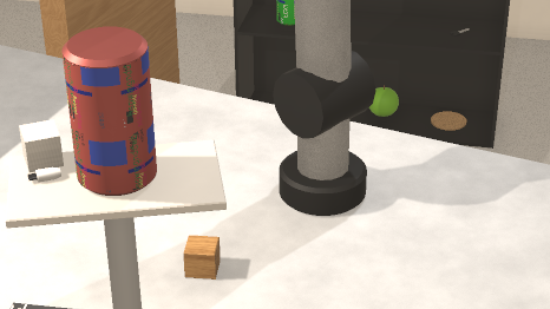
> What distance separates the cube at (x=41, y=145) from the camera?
The cube at (x=41, y=145) is at a depth of 0.97 m.
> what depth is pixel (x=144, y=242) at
The picture puts pixel (x=144, y=242) at a depth of 1.22 m.
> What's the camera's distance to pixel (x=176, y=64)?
Pixel (x=176, y=64) appears at a camera distance of 2.58 m.
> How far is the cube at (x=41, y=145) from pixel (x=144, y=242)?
A straight line from the cube at (x=41, y=145) to pixel (x=144, y=242) would be 0.27 m long.
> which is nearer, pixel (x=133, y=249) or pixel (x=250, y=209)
Depth-wise, of pixel (x=133, y=249) and pixel (x=250, y=209), the nearer is pixel (x=133, y=249).
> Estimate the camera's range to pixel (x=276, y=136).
Along the camera's viewing axis, pixel (x=276, y=136) is 1.40 m out.
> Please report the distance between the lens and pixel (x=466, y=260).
From the lens, pixel (x=466, y=260) is about 1.19 m away.
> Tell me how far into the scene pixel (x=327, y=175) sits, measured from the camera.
In camera coordinates, pixel (x=327, y=175) has a depth of 1.25 m.
